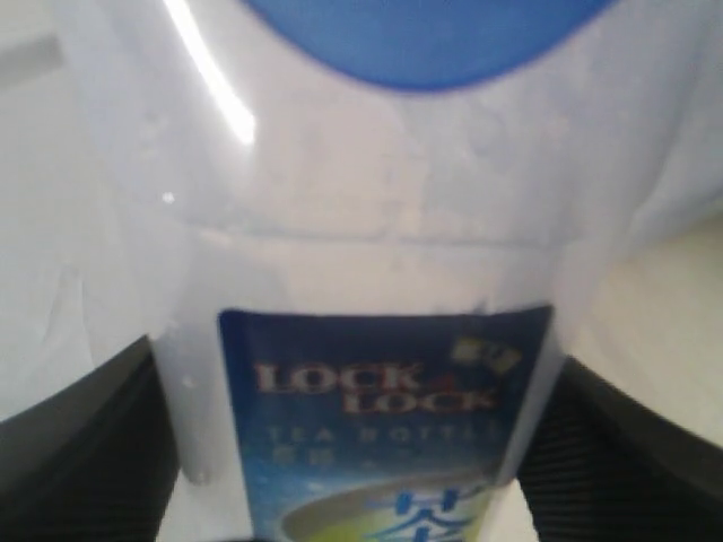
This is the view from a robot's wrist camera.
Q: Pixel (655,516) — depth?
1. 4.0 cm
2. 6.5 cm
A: 2
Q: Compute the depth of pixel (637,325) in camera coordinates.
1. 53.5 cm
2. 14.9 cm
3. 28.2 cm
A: 2
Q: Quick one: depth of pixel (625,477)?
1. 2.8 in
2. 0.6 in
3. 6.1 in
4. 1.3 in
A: 1
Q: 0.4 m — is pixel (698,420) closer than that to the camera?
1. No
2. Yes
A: 2
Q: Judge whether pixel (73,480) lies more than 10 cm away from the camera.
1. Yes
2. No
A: 2
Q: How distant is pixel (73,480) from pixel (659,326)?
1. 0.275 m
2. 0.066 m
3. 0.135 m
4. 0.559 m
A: 3
